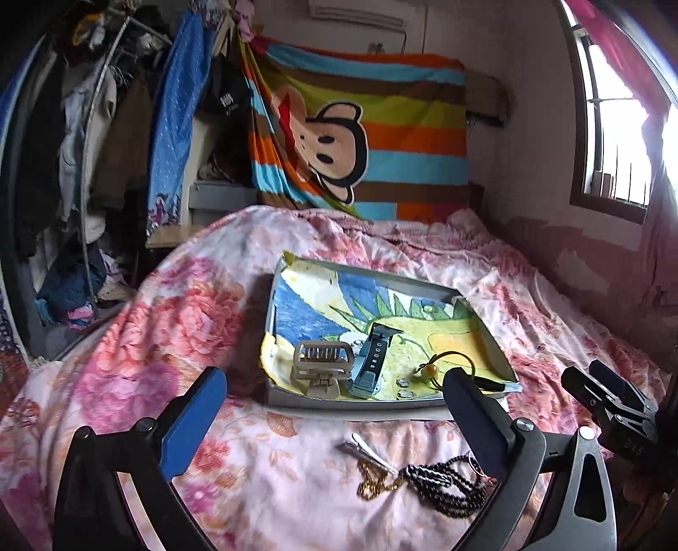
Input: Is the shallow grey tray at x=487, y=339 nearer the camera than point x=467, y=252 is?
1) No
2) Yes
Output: 2
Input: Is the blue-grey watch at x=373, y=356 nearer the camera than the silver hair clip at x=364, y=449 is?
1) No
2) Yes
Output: 1
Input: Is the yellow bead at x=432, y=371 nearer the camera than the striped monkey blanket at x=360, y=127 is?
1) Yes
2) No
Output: 1
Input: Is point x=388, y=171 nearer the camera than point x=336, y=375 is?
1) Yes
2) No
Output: 2
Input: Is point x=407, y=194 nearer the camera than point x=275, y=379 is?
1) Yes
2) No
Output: 2
